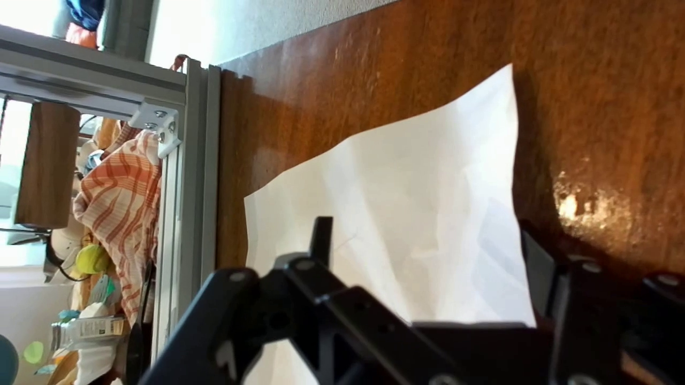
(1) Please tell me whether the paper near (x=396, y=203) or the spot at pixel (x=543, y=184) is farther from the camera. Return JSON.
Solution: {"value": "paper near (x=396, y=203)"}
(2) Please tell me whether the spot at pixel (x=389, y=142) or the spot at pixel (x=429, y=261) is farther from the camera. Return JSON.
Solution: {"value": "spot at pixel (x=389, y=142)"}
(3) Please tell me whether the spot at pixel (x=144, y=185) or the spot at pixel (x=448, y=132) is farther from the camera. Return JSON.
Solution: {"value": "spot at pixel (x=144, y=185)"}
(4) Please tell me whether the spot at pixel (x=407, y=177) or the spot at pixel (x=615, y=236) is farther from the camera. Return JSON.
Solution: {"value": "spot at pixel (x=407, y=177)"}
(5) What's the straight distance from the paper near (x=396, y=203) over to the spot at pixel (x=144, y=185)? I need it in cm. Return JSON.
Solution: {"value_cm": 50.1}
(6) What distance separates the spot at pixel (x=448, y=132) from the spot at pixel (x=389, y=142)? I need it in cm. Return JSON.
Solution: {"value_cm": 4.1}
